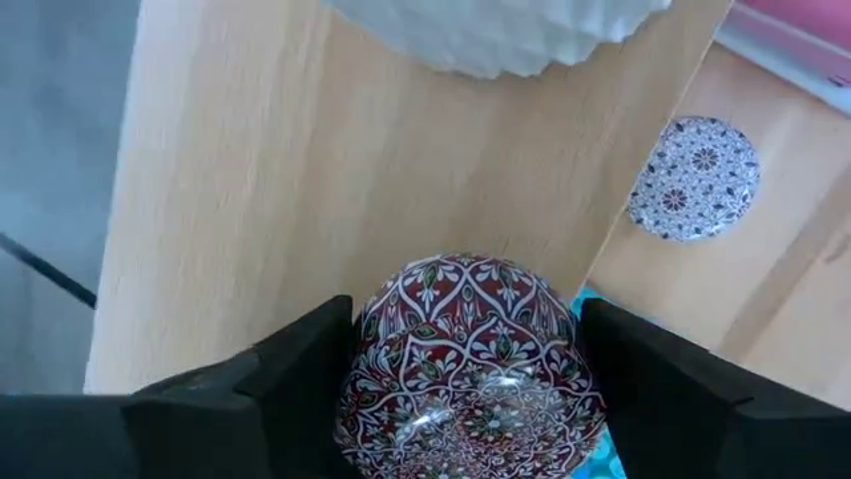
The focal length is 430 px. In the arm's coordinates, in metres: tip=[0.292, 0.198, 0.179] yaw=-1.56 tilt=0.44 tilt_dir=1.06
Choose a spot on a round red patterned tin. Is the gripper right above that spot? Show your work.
Round red patterned tin: pixel (466, 366)
Spot straight below the gripper: (469, 319)
Error right in the picture ≈ 0.009 m
Error up in the picture ≈ 0.001 m
Picture right, in the arm's axes = (cos(yaw), sin(yaw)) = (cos(-1.56), sin(-1.56)) = (0.011, -1.000)
Picture up, in the arm's axes = (-sin(yaw), cos(yaw)) = (1.000, 0.011)
Move = error right * picture right + error up * picture up = 0.009 * (0.011, -1.000) + 0.001 * (1.000, 0.011) = (0.001, -0.009) m
Target = tip + move = (0.292, 0.198) + (0.001, -0.009) = (0.293, 0.189) m
Length of the move = sqrt(0.001^2 + (-0.009)^2) = 0.009 m
Lined up (within 0.02 m)? 0.009 < 0.02, so yes
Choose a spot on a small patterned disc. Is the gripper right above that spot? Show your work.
Small patterned disc: pixel (694, 180)
Spot straight below the gripper: (469, 319)
Error right in the picture ≈ 0.072 m
Error up in the picture ≈ 0.037 m
Picture right, in the arm's axes = (cos(yaw), sin(yaw)) = (cos(-1.56), sin(-1.56)) = (0.011, -1.000)
Picture up, in the arm's axes = (-sin(yaw), cos(yaw)) = (1.000, 0.011)
Move = error right * picture right + error up * picture up = 0.072 * (0.011, -1.000) + 0.037 * (1.000, 0.011) = (0.038, -0.072) m
Target = tip + move = (0.292, 0.198) + (0.038, -0.072) = (0.330, 0.126) m
Length of the move = sqrt(0.038^2 + (-0.072)^2) = 0.081 m
Lined up (within 0.02 m)? 0.081 >= 0.02, so no
